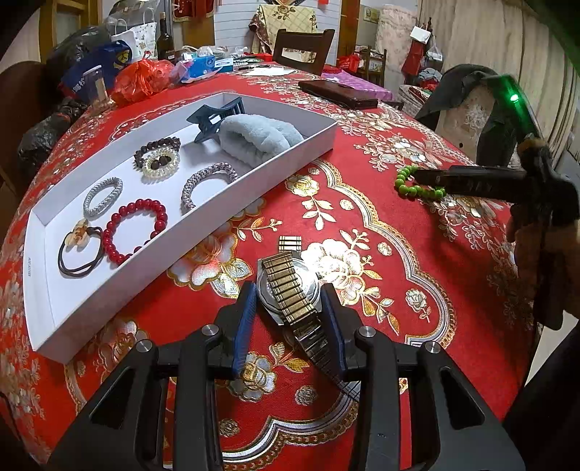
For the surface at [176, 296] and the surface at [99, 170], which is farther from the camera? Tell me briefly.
the surface at [99, 170]

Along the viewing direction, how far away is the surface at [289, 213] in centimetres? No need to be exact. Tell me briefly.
About 17 centimetres from the camera.

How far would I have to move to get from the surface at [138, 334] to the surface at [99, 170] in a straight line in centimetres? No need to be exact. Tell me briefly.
Straight line: 23 centimetres.

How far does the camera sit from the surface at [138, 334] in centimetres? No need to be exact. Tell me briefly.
Looks like 11 centimetres.

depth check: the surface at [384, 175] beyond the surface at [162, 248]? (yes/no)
Yes

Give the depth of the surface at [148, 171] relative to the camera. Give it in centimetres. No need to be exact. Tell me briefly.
About 19 centimetres from the camera.

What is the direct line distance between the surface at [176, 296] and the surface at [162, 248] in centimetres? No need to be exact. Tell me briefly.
Estimated: 3 centimetres.

